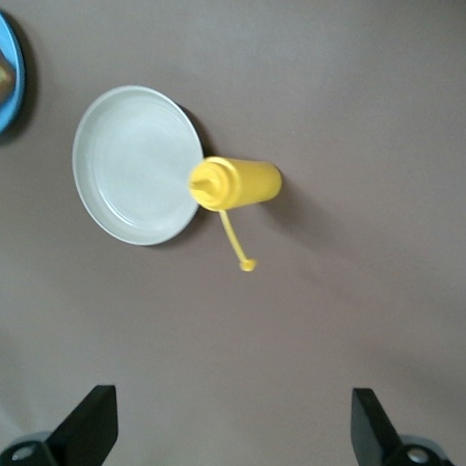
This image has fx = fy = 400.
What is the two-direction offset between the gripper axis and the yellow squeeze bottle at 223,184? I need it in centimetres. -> Left: 2.2 cm; up: 9.5 cm.
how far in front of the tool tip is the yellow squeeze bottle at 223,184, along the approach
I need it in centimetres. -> 18.9 cm.
